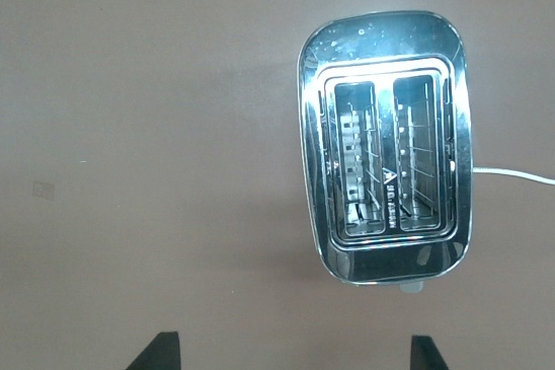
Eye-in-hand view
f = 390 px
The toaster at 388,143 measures 155 millimetres across.
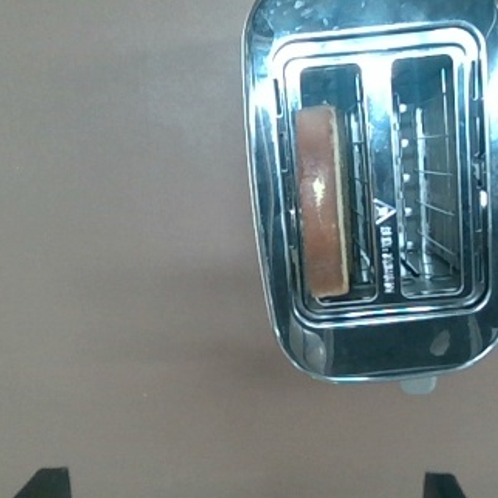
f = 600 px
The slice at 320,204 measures 22 millimetres across.
